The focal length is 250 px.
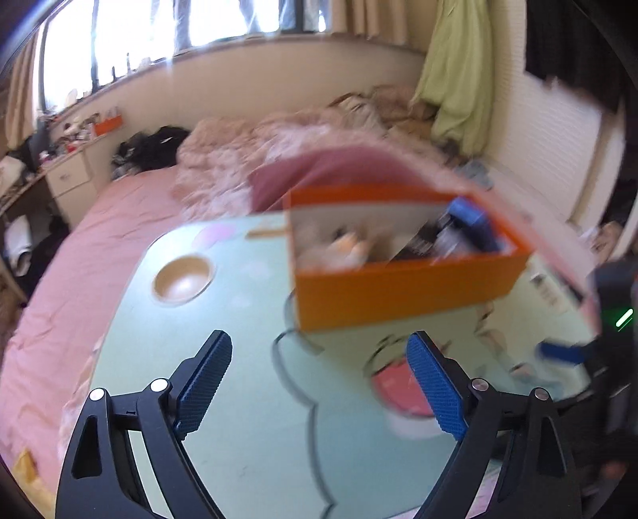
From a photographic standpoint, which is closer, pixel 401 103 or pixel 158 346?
pixel 158 346

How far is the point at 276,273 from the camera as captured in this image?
230mm

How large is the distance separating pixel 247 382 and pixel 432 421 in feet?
0.440

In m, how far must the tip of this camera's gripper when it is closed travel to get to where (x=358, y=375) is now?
0.061

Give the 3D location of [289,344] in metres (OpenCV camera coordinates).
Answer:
(-0.015, 0.058, 0.177)

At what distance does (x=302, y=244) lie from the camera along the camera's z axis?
21.4cm

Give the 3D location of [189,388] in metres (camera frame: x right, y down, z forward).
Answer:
(-0.037, 0.037, 0.061)

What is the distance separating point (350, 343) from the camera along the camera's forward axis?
177 mm

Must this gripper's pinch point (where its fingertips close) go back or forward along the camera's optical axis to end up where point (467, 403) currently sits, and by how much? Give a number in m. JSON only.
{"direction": "back", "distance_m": 0.078}

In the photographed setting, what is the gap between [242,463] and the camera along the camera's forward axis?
111mm

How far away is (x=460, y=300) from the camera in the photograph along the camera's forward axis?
181 mm

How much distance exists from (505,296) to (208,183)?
0.693 meters

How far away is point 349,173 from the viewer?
1.088ft

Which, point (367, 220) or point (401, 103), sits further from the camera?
point (401, 103)

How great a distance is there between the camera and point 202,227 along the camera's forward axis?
0.954 ft

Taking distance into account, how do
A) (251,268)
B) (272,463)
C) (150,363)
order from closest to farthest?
(272,463) → (150,363) → (251,268)

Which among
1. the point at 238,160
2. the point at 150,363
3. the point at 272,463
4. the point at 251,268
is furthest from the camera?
the point at 238,160

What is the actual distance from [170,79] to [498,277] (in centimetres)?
117.0

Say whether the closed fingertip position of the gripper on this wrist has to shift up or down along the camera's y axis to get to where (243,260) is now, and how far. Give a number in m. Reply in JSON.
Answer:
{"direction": "up", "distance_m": 0.042}

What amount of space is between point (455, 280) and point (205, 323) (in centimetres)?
20.3

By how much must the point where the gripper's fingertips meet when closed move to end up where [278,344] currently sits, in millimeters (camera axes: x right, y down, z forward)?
(-23, 23, 46)

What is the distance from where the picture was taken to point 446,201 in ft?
0.771

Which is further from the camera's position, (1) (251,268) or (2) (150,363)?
(1) (251,268)

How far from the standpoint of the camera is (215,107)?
0.796 metres

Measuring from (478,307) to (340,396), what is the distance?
6.17 inches

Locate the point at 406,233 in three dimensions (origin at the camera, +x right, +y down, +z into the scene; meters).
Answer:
(0.109, -0.038, 0.256)

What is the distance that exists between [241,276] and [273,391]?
0.115m
